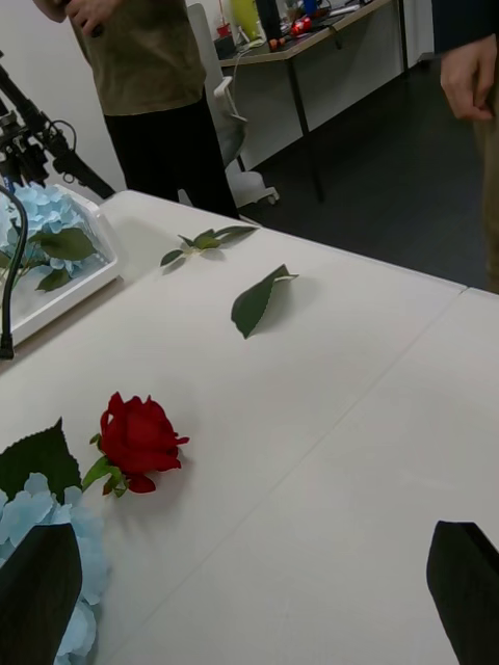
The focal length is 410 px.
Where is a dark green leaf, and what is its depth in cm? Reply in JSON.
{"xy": [250, 308], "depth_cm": 48.3}
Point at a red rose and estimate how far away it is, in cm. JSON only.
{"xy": [135, 437], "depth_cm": 33.7}
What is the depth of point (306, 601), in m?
0.264
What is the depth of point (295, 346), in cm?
43.1
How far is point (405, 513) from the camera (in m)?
0.281
